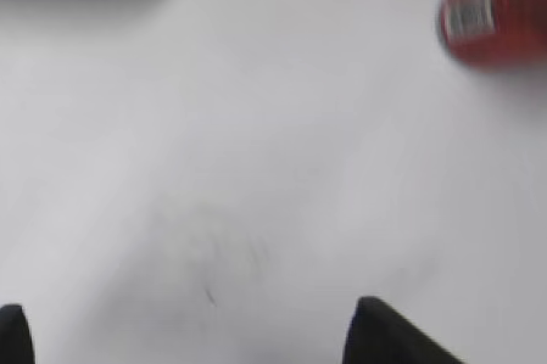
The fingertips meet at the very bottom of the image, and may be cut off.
in-plane offset from the tool axis to the red can at column 518, row 11 (meters): 0.124 to the right, 0.053 up
gripper advance to level with the red can at column 518, row 11 (meters): 0.135
